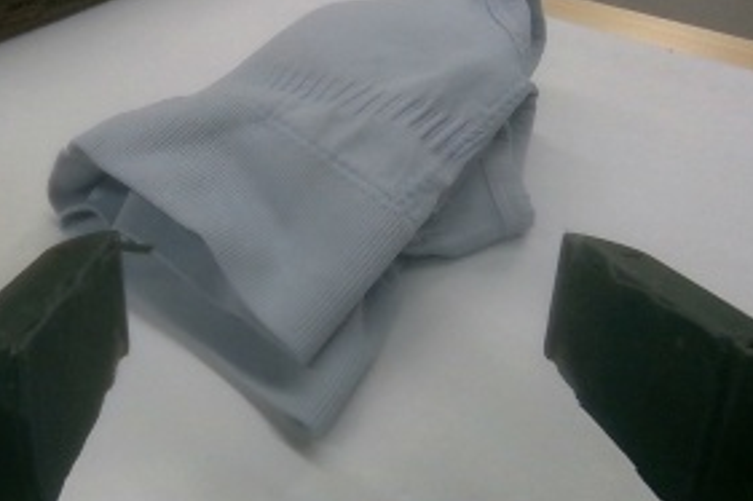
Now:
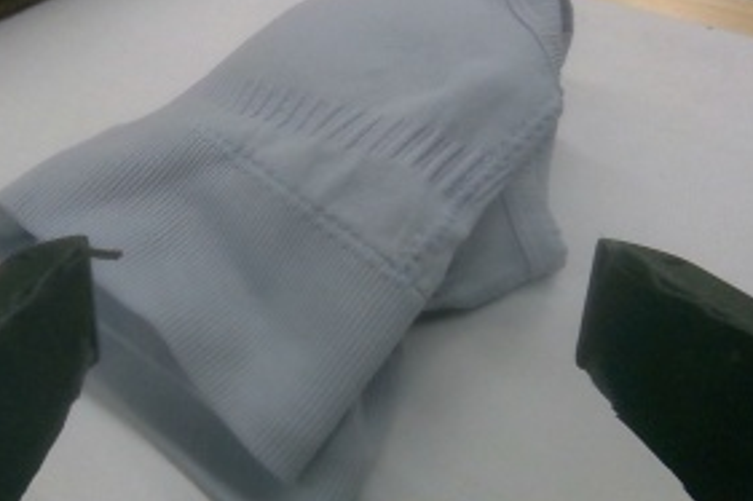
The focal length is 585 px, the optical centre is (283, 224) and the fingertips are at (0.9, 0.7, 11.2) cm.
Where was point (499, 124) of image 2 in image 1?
[478, 99]
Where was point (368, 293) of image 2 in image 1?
[371, 219]
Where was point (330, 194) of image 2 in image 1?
[342, 146]
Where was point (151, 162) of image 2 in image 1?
[198, 119]
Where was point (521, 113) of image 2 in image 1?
[495, 91]
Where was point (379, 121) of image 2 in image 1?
[382, 94]
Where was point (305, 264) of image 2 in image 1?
[321, 197]
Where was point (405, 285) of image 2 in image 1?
[400, 213]
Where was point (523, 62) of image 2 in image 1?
[499, 53]
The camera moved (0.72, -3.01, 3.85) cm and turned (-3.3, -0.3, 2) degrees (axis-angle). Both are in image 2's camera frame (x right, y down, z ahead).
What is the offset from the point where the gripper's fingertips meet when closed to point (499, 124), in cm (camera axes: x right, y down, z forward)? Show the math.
In image 1: (478, 99)
Lens distortion: small
Corrected for the turn = (478, 99) rotated by (3.3, 0.3, -2) degrees = (479, 56)
Disparity in y = 56 − 124 = -68 px
Pixels from centre = 56 − 224 = -168 px
Depth = (focal length × move down − pixels from centre × move ahead) ÷ disparity = (585 × (-3.01) − (-168) × 3.85) ÷ (-68) = (-1760.85 − (-646.8)) ÷ (-68) = -1114.05 ÷ (-68) = 16.4 cm
Right of the camera = (x − centre x) × depth ÷ focal length = (499 − 283) × 16.4 ÷ 585 = 6.1 cm
Down from the camera = (y − centre y) × depth ÷ focal length = (124 − 224) × 16.4 ÷ 585 = -2.8 cm
From the fingertips = (right, down, depth) − fingertips = (6.1, -2.8, 16.4) − (0.9, 0.7, 11.2) = (5.2, -3.5, 5.2) cm
If I closed now, would that point be between the fingertips? no
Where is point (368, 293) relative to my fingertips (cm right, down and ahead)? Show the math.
In image 1: (371, 219)
Lens distortion: small
Corrected for the turn = (371, 219) rotated by (3.3, 0.3, -2) degrees = (374, 182)
Disparity in y = 182 − 293 = -111 px
Pixels from centre = 182 − 224 = -42 px
Depth = (focal length × move down − pixels from centre × move ahead) ÷ disparity = (585 × (-3.01) − (-42) × 3.85) ÷ (-111) = (-1760.85 − (-161.7)) ÷ (-111) = -1599.15 ÷ (-111) = 14.4 cm
Right of the camera = (x − centre x) × depth ÷ focal length = (368 − 283) × 14.4 ÷ 585 = 2.1 cm
Down from the camera = (y − centre y) × depth ÷ focal length = (293 − 224) × 14.4 ÷ 585 = 1.7 cm
From the fingertips = (right, down, depth) − fingertips = (2.1, 1.7, 14.4) − (0.9, 0.7, 11.2) = (1.2, 1.0, 3.2) cm
If I closed now, would that point be between the fingertips? no
